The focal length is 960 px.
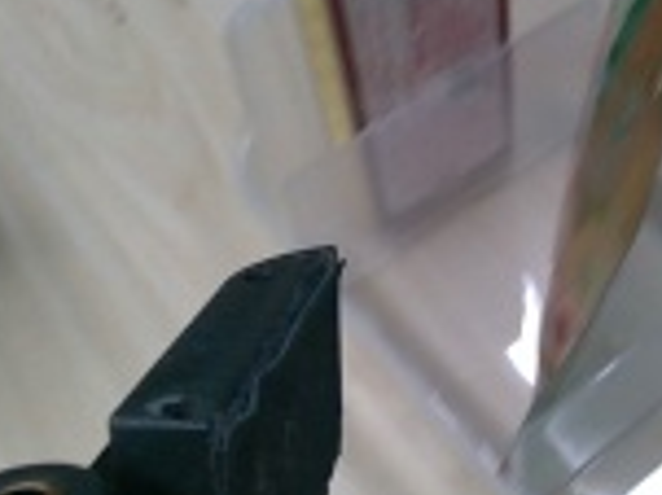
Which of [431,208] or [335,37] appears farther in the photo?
[431,208]

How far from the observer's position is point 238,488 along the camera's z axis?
71 mm

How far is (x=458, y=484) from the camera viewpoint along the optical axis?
0.935 feet

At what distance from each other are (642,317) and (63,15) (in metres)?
0.286

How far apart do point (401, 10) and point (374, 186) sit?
6.3 centimetres

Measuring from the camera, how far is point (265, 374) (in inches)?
2.99

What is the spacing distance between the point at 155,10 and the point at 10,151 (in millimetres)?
89

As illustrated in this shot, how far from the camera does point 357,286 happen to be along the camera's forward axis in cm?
33.4

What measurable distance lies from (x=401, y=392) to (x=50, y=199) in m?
0.159

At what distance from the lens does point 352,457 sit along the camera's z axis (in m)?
0.297

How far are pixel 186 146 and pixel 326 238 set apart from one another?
0.328 feet

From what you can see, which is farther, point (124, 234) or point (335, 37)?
point (124, 234)

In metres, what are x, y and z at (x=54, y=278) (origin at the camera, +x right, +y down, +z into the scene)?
(-0.094, 0.011, 0.359)

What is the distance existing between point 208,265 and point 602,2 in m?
0.165

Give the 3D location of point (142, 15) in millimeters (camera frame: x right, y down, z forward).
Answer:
(-79, -101, 436)

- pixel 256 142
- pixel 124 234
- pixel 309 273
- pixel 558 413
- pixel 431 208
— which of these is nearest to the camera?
pixel 309 273

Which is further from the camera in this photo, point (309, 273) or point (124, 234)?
point (124, 234)

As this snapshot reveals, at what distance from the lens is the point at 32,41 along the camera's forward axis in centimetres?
43.6

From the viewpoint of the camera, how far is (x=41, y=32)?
0.439 metres

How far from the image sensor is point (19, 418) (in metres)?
0.327

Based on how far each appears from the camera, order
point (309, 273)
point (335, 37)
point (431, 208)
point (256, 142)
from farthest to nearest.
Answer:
point (431, 208) > point (256, 142) > point (335, 37) > point (309, 273)

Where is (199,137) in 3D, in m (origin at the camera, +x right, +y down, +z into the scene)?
(-0.049, -0.043, 0.387)

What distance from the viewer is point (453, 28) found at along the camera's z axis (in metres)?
0.280
